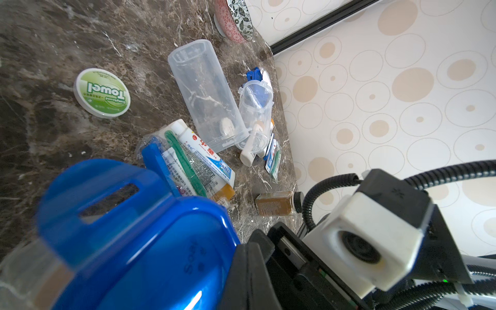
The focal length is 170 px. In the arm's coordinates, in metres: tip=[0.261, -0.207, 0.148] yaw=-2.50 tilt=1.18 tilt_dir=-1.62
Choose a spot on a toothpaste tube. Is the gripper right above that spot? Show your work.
Toothpaste tube: pixel (188, 138)
Spot straight below the gripper: (119, 236)
Error right in the image: about 0.032 m
Error up in the image: about 0.100 m
Image right, in the arm's axes = (cos(yaw), sin(yaw)) = (cos(-2.50), sin(-2.50)) = (-0.801, -0.598)
Image up, in the arm's axes = (-sin(yaw), cos(yaw)) = (0.598, -0.801)
Move = error right * image right + error up * image up = 0.032 * (-0.801, -0.598) + 0.100 * (0.598, -0.801) = (0.034, -0.099) m
New position = tip + move = (0.261, -0.207) + (0.034, -0.099) = (0.295, -0.306) m
Length of the move = sqrt(0.034^2 + (-0.099)^2) = 0.105 m
Lined up (within 0.02 m)? 0.105 >= 0.02, so no
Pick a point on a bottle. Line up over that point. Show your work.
Bottle: pixel (276, 203)
Spot straight below the gripper: (119, 236)
Error right in the image: about 0.282 m
Error up in the image: about 0.042 m
Image right, in the arm's axes = (cos(yaw), sin(yaw)) = (cos(-2.50), sin(-2.50)) = (-0.801, -0.598)
Image up, in the arm's axes = (-sin(yaw), cos(yaw)) = (0.598, -0.801)
Move = error right * image right + error up * image up = 0.282 * (-0.801, -0.598) + 0.042 * (0.598, -0.801) = (-0.201, -0.202) m
New position = tip + move = (0.261, -0.207) + (-0.201, -0.202) = (0.060, -0.409) m
Length of the move = sqrt((-0.201)^2 + (-0.202)^2) = 0.285 m
Lined up before the move (within 0.02 m)? 0.285 >= 0.02, so no
